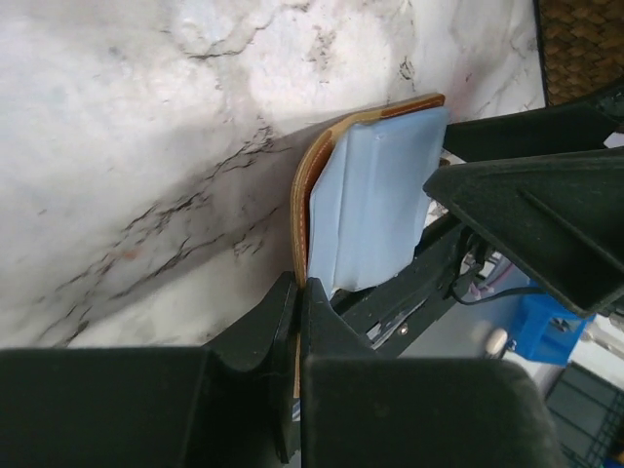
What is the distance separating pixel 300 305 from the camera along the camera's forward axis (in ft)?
0.41

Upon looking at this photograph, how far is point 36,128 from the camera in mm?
98

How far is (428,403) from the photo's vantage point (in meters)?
0.03

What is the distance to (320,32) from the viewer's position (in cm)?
14.6

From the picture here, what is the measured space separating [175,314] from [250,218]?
0.05 metres

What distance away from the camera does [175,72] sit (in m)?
0.12

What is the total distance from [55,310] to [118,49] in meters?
0.08

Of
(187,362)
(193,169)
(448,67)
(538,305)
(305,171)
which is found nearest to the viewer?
(187,362)

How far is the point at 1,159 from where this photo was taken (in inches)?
3.77

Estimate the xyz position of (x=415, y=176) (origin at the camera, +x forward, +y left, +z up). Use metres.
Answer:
(0.214, -0.057, 0.035)

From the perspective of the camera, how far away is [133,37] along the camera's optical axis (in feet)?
0.34

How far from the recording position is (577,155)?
5.44 inches

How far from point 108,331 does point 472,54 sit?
24.1 centimetres

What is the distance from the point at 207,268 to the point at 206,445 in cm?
12.5

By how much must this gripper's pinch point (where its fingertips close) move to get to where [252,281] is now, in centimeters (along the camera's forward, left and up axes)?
(3.3, 2.3, -0.2)

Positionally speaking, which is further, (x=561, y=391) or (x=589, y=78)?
(x=561, y=391)

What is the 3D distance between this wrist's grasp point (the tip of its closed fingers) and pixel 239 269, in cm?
3.7

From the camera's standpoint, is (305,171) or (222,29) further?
(305,171)

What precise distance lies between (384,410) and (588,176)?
0.15 metres

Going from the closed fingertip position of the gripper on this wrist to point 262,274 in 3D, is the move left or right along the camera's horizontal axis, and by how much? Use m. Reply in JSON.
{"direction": "left", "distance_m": 0.019}

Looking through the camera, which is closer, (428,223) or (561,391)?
(428,223)

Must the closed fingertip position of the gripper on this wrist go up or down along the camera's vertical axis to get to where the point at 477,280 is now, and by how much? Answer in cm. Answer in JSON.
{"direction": "down", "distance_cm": 3.0}

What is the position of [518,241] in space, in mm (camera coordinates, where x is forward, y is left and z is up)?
(155, -83, -1)

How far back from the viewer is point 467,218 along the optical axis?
0.16m

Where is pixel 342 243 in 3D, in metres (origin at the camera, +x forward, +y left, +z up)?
(0.200, -0.015, -0.002)

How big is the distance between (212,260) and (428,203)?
0.464 feet

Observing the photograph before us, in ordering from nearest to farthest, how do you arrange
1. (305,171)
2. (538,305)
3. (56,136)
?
1. (56,136)
2. (305,171)
3. (538,305)
